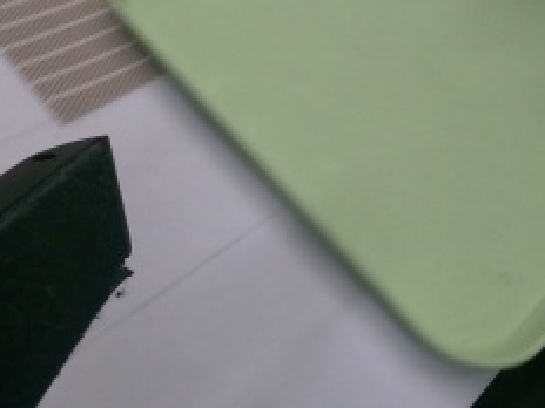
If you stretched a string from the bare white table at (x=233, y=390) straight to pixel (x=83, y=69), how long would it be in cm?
They're about 16.0 centimeters apart.
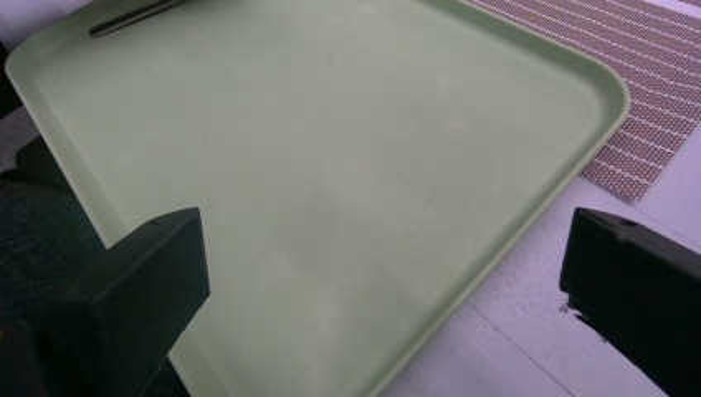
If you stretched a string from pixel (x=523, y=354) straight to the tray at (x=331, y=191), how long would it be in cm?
They're about 11.9 centimeters apart.
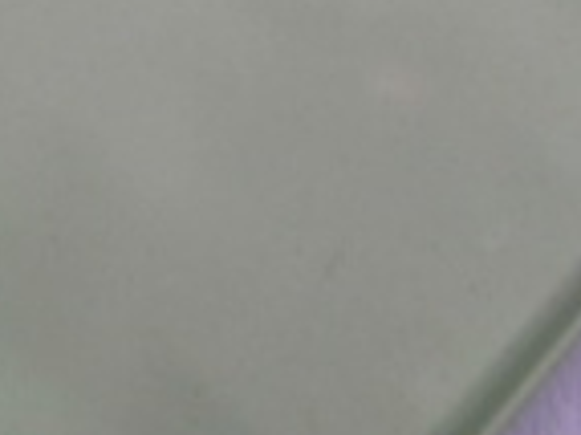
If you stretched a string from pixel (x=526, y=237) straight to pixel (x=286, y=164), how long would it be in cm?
They're about 5.5 centimeters apart.
